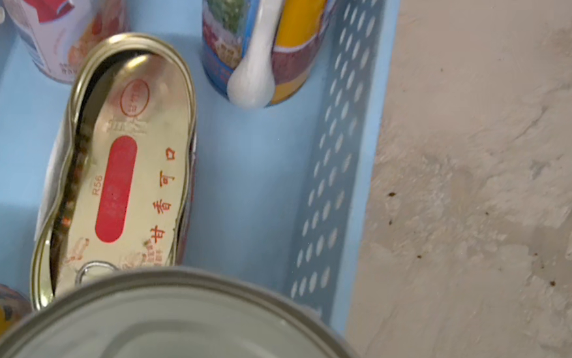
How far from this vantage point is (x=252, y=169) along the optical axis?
26.0cm

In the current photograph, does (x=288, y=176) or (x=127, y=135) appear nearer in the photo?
(x=127, y=135)

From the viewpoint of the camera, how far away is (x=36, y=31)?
0.21 m

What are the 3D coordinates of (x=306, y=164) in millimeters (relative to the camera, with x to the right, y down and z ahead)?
(9, -7, 267)

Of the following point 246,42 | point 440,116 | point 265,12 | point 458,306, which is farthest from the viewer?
point 440,116

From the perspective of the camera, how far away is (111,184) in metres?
0.20

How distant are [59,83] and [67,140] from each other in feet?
0.23

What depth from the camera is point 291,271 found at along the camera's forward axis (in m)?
0.23

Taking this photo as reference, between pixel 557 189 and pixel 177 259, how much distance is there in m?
0.22

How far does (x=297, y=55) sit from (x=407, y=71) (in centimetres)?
9.1

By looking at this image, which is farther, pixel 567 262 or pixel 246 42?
pixel 567 262

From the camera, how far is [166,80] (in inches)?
8.76

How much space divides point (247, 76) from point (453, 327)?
162mm

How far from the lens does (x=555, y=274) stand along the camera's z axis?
27.3 centimetres

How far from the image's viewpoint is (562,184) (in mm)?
291

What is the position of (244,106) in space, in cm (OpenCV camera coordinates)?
(-2.5, -3.7, 25.2)

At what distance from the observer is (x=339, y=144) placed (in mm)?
216

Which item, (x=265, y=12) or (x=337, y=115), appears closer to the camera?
(x=265, y=12)

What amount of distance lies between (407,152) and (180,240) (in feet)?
0.47

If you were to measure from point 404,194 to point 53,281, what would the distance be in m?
0.19

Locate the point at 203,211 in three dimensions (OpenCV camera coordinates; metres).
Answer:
(-0.048, 0.017, 0.247)

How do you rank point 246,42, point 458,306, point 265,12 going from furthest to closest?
point 458,306 > point 246,42 > point 265,12

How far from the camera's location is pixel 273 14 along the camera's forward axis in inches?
7.73
